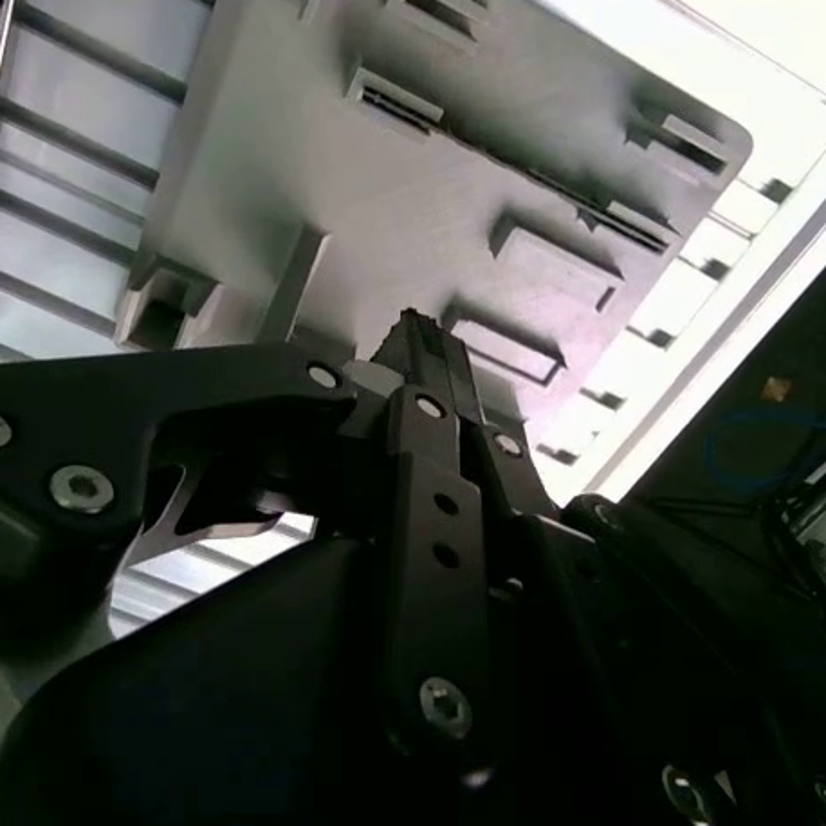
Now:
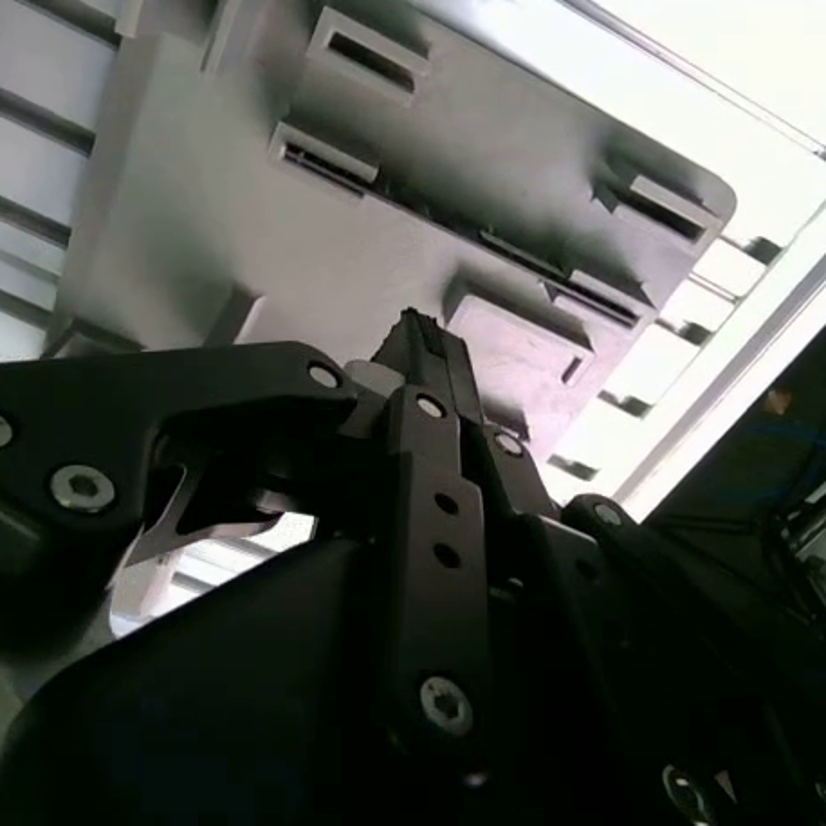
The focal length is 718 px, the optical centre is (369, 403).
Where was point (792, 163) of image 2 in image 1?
[803, 107]
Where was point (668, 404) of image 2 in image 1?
[688, 338]
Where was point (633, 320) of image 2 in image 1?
[663, 246]
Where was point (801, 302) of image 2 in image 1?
[809, 237]
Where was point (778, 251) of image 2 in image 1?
[789, 191]
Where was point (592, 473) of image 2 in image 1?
[619, 402]
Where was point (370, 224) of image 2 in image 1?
[431, 164]
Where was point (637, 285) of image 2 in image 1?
[665, 219]
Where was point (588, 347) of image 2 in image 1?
[621, 277]
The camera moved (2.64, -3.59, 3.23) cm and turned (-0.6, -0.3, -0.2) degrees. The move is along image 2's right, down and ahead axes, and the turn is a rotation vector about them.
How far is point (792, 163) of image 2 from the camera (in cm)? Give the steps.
Match in image 1: (803, 107)
Lens distortion: small
With the camera's turn undone = (803, 107) rotated by (0.6, 0.3, 0.2) degrees = (811, 99)
Disparity in y = 99 - 163 = -64 px
Pixels from centre = 99 - 403 = -304 px
Depth = (focal length * move down - pixels from centre * move ahead) / disparity = (718 * (-3.59) - (-304) * 3.23) / (-64) = (-2577.62 - (-981.92)) / (-64) = -1595.7 / (-64) = 24.9 cm
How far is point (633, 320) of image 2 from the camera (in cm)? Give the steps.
Match in image 1: (663, 246)
Lens distortion: small
With the camera's turn undone = (663, 246) rotated by (0.6, 0.3, 0.2) degrees = (669, 239)
Disparity in y = 239 - 320 = -81 px
Pixels from centre = 239 - 403 = -164 px
Depth = (focal length * move down - pixels from centre * move ahead) / disparity = (718 * (-3.59) - (-164) * 3.23) / (-81) = (-2577.62 - (-529.72)) / (-81) = -2047.9 / (-81) = 25.3 cm
